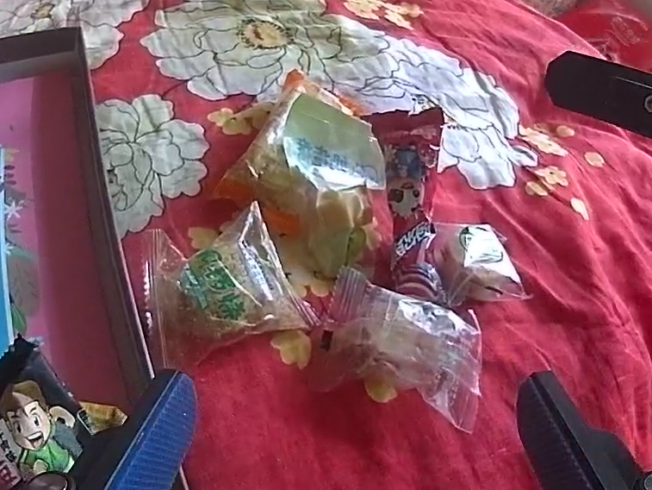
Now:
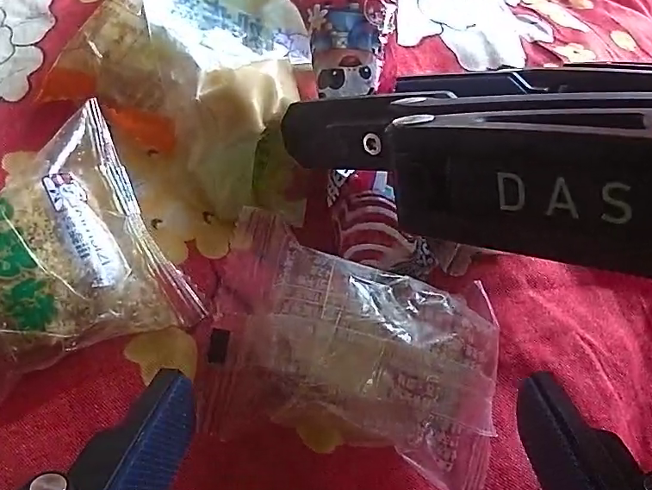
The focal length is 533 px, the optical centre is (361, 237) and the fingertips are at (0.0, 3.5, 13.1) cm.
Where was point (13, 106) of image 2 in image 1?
[191, 199]
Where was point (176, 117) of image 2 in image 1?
[301, 216]
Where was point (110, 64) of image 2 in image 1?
[262, 181]
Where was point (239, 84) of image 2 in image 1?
[340, 200]
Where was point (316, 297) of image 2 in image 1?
[382, 311]
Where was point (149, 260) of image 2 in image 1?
[287, 293]
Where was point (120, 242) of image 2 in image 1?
[274, 280]
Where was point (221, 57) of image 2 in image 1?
[328, 183]
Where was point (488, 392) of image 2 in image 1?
[476, 369]
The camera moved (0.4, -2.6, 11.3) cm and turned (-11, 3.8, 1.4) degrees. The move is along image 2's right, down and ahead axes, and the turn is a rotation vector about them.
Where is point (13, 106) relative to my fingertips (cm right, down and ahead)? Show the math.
Match in image 1: (191, 199)
Lens distortion: too large to triangulate
Depth by eye ≈ 14.1 cm
Right of the camera ≈ -11.2 cm
Down from the camera ≈ -4.2 cm
Offset = (right, down, depth) − fingertips = (-11.2, -4.2, 14.1) − (0.0, 3.5, 13.1) = (-11.2, -7.7, 1.0) cm
Is that point where the fingertips would close? no
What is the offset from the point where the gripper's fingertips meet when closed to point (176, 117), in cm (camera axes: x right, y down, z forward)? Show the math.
Match in image 1: (301, 216)
Lens distortion: too large to triangulate
Depth by eye ≈ 13.8 cm
Right of the camera ≈ -5.1 cm
Down from the camera ≈ -3.3 cm
Offset = (right, down, depth) − fingertips = (-5.1, -3.3, 13.8) − (0.0, 3.5, 13.1) = (-5.1, -6.8, 0.7) cm
Is that point where the fingertips would close? no
